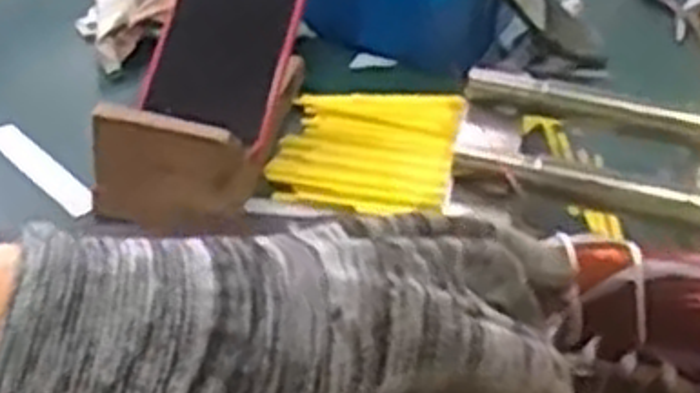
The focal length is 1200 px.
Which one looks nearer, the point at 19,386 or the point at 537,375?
the point at 19,386

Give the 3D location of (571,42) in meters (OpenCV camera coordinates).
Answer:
(0.157, -0.109, 0.870)

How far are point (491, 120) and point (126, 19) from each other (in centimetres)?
25.8

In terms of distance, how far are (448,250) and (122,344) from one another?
9.4 centimetres

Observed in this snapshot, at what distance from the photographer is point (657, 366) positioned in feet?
1.27

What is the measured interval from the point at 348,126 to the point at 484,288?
46.3 cm

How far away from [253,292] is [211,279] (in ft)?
0.03

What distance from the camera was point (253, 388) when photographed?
267mm

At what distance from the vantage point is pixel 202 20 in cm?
73.2

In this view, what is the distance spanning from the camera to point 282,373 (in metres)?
0.27

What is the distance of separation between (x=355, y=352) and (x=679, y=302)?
0.450 feet

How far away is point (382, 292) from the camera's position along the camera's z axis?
279 millimetres

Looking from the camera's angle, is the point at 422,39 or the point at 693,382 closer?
the point at 693,382

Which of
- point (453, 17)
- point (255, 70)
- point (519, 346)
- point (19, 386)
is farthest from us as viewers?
point (453, 17)

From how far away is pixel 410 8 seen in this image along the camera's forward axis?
0.85 meters

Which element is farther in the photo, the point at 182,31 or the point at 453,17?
the point at 453,17

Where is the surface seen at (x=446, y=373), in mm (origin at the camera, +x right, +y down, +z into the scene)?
(22, 40, 279)

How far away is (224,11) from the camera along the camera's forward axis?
737 mm

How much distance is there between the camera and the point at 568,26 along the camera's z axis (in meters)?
0.87

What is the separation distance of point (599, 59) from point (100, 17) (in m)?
0.36

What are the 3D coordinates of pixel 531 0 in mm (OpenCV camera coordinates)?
(123, -133, 831)

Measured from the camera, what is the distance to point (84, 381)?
0.869 ft

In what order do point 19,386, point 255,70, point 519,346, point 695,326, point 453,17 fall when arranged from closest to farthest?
point 19,386
point 519,346
point 695,326
point 255,70
point 453,17
